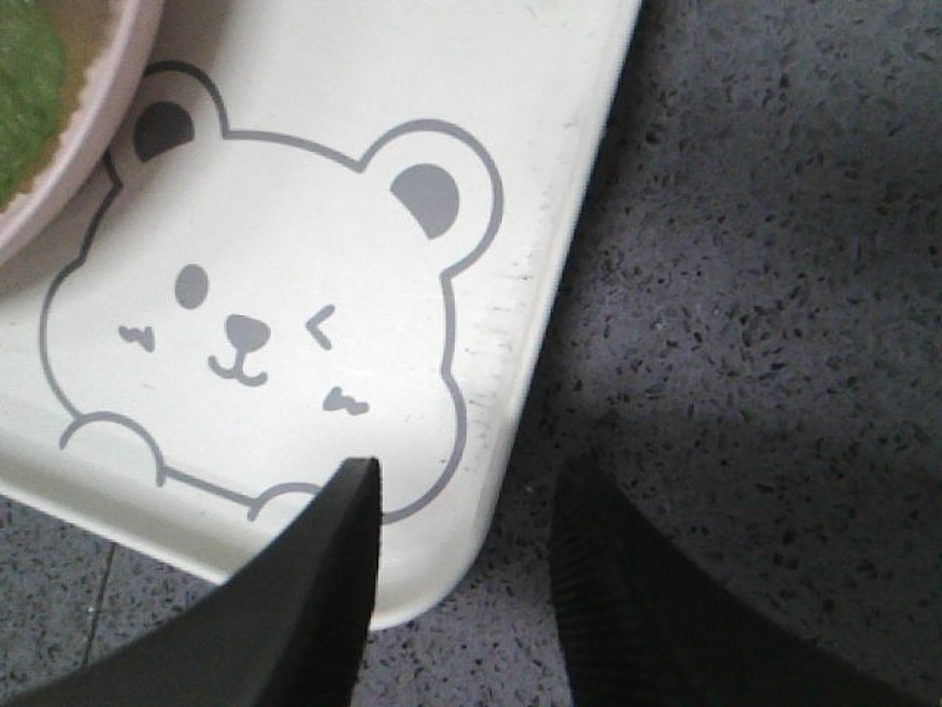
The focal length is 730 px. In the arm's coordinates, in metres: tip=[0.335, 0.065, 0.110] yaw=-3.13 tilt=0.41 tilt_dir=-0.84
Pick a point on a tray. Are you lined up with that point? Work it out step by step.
Tray: pixel (299, 273)
Spot straight below the gripper: (511, 464)
Error right in the image ≈ -0.054 m
Error up in the image ≈ 0.040 m
Image right, in the arm's axes = (cos(yaw), sin(yaw)) = (cos(-3.13), sin(-3.13)) = (-1.000, -0.012)
Image up, in the arm's axes = (-sin(yaw), cos(yaw)) = (0.012, -1.000)
Move = error right · image right + error up · image up = -0.054 · (-1.000, -0.012) + 0.040 · (0.012, -1.000) = (0.054, -0.039) m
Goal = tip + move = (0.335, 0.065) + (0.054, -0.039) = (0.389, 0.026) m
Length of the move = √(0.054² + (-0.039)²) = 0.067 m
Lined up (within 0.02 m)? 0.067 ≥ 0.02, so no
